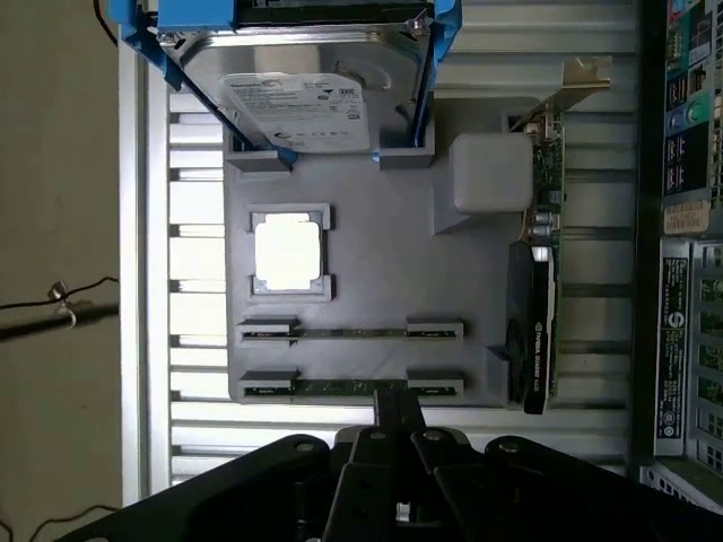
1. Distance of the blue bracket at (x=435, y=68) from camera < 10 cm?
No.
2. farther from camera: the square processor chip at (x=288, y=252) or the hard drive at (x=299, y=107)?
The square processor chip.
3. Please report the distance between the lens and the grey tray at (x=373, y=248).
30.1 cm.
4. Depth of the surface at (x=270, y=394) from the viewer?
28.4 cm.
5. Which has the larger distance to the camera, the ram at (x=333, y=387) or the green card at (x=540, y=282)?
The ram.
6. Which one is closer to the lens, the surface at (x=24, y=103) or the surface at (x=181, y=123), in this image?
The surface at (x=181, y=123).
